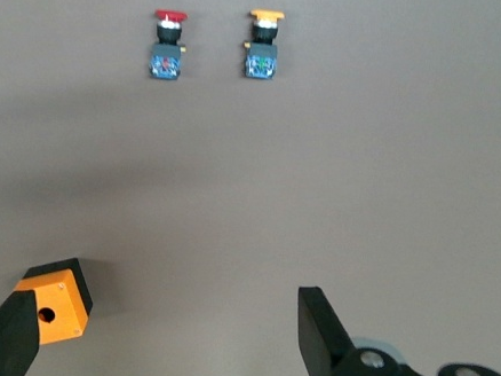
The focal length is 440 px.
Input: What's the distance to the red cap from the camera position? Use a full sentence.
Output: The camera is separated from the red cap by 502 mm.
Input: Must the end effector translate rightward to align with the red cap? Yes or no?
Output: no
